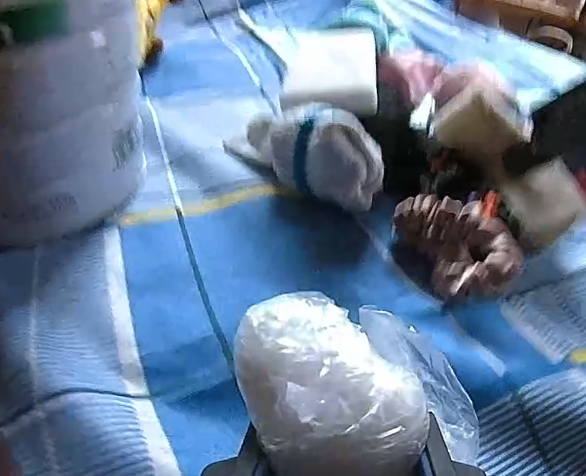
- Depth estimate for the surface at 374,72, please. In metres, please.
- Roughly 0.286 metres
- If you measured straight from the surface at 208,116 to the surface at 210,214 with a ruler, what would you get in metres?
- Roughly 0.119 metres
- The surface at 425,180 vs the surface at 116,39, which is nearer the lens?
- The surface at 116,39
